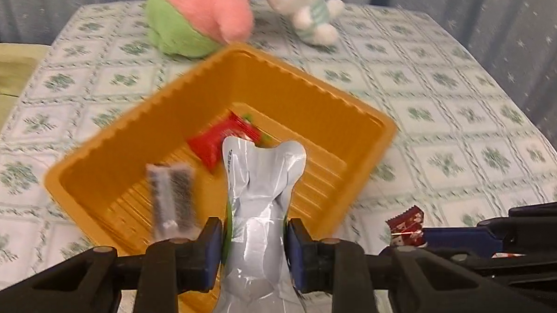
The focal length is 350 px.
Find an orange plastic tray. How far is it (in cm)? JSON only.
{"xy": [278, 74], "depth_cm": 38.5}
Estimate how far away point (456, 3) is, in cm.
75.9
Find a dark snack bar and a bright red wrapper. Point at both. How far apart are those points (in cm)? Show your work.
Dark snack bar: at (171, 196), depth ≈ 30.5 cm
Bright red wrapper: at (210, 144), depth ≈ 34.4 cm
Gap in the image plane ≈ 5.6 cm
Depth gap = 34.4 - 30.5 = 3.9 cm
Distance = √(gap in the image plane² + depth gap²) = √(5.6² + 3.9²) = 6.8 cm
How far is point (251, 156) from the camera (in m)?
0.16
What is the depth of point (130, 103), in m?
0.42
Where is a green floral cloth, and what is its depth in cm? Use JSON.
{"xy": [452, 106], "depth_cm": 47.2}
